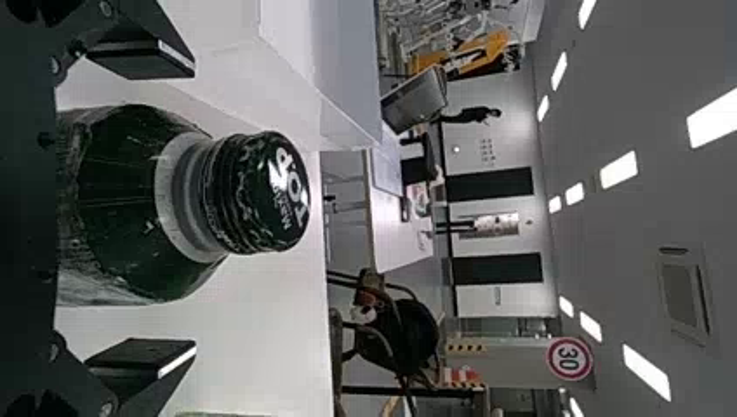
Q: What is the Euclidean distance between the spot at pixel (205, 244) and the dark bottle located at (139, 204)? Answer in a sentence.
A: Between the spot at pixel (205, 244) and the dark bottle located at (139, 204), the distance is 0.8 inches.
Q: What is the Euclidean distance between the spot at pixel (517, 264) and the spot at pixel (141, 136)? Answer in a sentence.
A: Between the spot at pixel (517, 264) and the spot at pixel (141, 136), the distance is 303.2 inches.
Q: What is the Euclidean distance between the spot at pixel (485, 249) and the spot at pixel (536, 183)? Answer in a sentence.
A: Between the spot at pixel (485, 249) and the spot at pixel (536, 183), the distance is 61.4 inches.
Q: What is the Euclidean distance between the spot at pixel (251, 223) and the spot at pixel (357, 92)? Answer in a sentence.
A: Between the spot at pixel (251, 223) and the spot at pixel (357, 92), the distance is 14.9 inches.
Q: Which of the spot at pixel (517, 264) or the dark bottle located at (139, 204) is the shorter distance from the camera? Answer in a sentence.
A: Between the spot at pixel (517, 264) and the dark bottle located at (139, 204), the one that comes first in depth is the dark bottle located at (139, 204).
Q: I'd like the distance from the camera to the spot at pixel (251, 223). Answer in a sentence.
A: Along the camera's viewing axis, the spot at pixel (251, 223) is 4.1 inches out.
